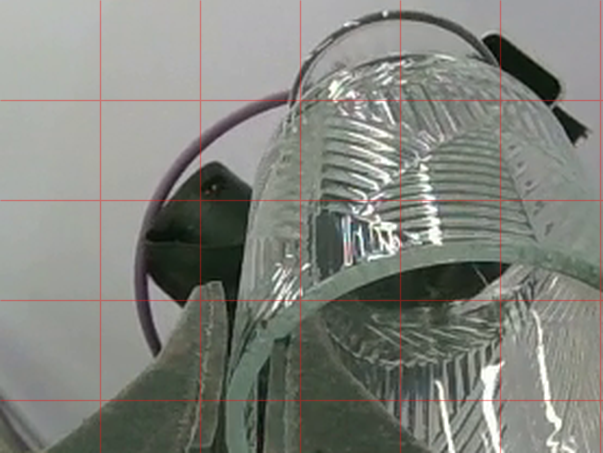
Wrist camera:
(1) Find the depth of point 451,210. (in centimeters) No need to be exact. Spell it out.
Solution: Thirteen centimetres.
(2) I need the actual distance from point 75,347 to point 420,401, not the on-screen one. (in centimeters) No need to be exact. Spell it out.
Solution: Seventy-six centimetres.
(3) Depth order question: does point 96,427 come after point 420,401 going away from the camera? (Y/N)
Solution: N.
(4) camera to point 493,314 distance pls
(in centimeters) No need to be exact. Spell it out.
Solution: Sixteen centimetres.
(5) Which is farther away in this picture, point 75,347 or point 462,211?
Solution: Point 75,347.
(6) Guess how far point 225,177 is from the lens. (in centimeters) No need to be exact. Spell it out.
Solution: Forty centimetres.
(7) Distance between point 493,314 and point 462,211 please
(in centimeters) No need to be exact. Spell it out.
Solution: Four centimetres.
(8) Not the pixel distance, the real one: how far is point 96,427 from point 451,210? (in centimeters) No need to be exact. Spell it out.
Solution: Six centimetres.
